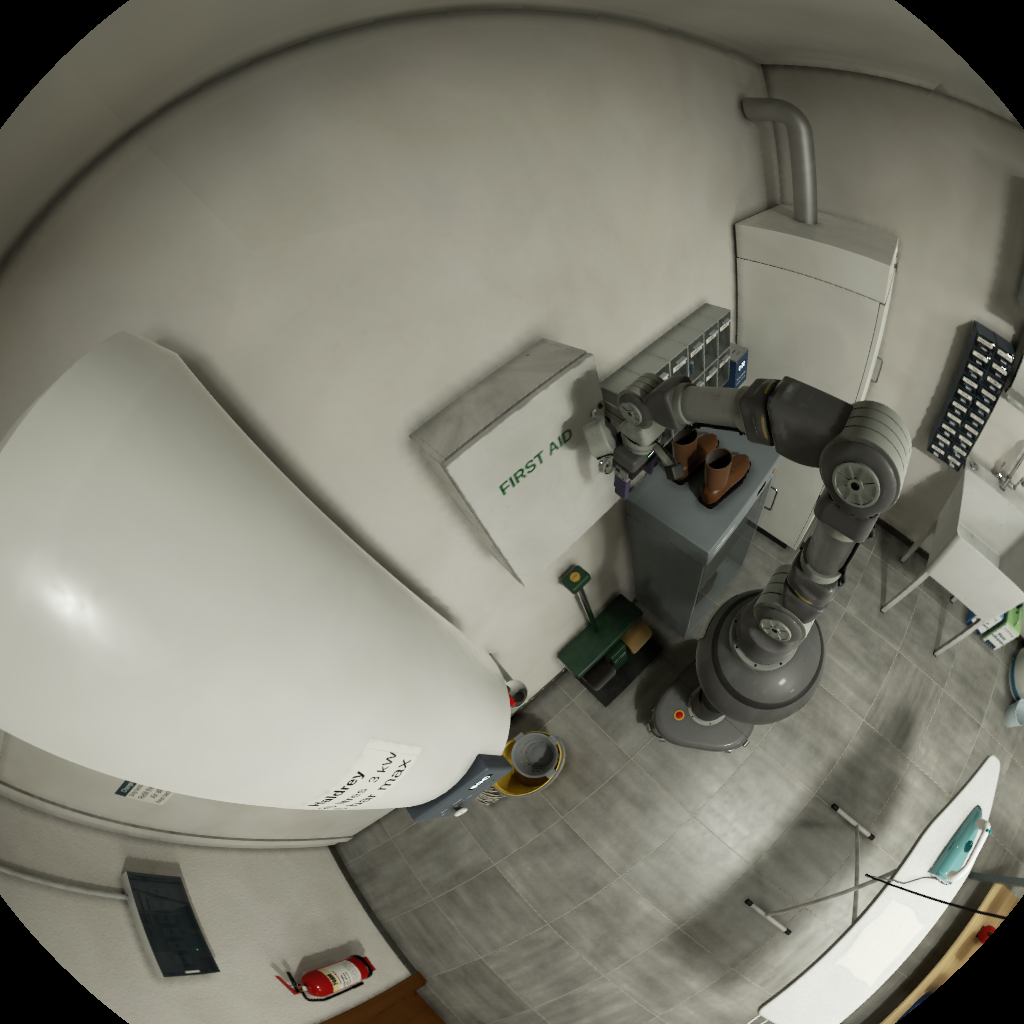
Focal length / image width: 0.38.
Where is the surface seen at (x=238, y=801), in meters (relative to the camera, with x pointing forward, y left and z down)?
(0.265, 0.305, 0.323)

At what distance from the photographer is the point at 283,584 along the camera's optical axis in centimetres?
29.4

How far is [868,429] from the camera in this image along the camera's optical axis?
0.808 ft

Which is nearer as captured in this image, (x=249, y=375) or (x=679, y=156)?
(x=249, y=375)

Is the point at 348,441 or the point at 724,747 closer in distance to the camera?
the point at 348,441

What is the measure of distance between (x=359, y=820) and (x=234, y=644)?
7.186ft

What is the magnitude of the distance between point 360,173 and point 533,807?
2.375m

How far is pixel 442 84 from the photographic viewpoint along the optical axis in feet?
1.130

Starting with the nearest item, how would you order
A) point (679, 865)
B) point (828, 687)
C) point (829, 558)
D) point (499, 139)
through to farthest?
point (829, 558) < point (499, 139) < point (679, 865) < point (828, 687)

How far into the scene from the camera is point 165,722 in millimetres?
173

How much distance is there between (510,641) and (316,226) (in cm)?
137.4

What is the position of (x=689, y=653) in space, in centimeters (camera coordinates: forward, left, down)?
(181.4, -94.7, 75.5)

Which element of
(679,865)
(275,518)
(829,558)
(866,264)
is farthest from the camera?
(679,865)

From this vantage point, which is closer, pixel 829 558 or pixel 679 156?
pixel 829 558

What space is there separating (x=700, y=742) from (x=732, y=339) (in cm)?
173.0

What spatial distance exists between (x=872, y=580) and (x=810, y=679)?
1804mm

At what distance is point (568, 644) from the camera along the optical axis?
174.5 cm

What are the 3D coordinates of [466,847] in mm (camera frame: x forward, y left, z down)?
(1506, 244, 1799)

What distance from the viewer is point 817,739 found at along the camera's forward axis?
126.7 centimetres

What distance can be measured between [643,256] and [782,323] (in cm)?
73.3

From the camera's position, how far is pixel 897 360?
108.8cm

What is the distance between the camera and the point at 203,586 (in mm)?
214

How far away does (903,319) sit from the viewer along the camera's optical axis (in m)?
0.934
